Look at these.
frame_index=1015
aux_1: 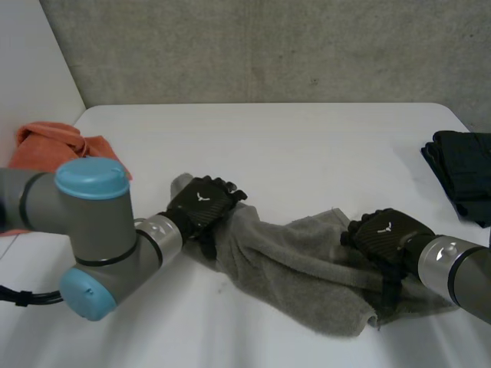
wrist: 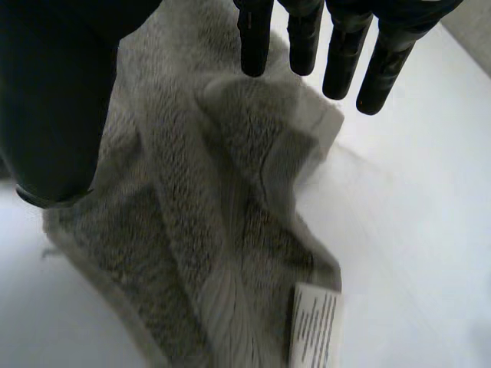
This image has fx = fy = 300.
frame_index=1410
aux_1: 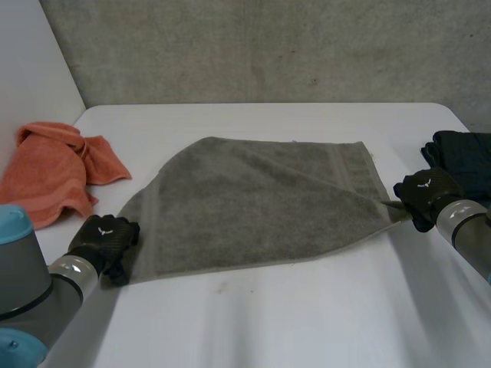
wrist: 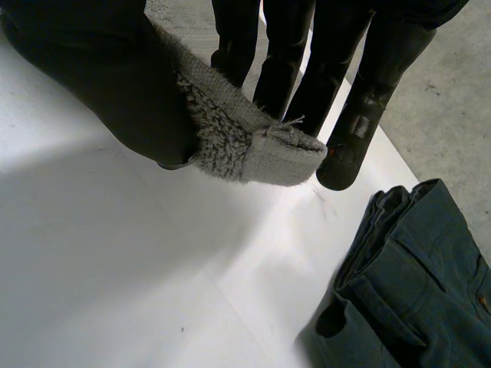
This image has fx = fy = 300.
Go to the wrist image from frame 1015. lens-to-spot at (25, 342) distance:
138 mm
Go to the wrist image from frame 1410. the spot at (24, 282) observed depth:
112 mm
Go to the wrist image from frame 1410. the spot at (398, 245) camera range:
223 mm
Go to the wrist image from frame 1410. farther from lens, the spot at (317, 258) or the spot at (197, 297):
the spot at (317, 258)
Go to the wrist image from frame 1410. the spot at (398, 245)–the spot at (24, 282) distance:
226 mm
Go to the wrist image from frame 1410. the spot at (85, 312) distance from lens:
121 mm
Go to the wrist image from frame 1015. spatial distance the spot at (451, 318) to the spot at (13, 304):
291 mm
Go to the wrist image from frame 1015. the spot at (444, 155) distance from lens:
348 mm
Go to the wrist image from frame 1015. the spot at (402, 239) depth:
253 mm
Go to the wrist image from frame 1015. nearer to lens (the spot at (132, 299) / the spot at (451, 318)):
the spot at (132, 299)
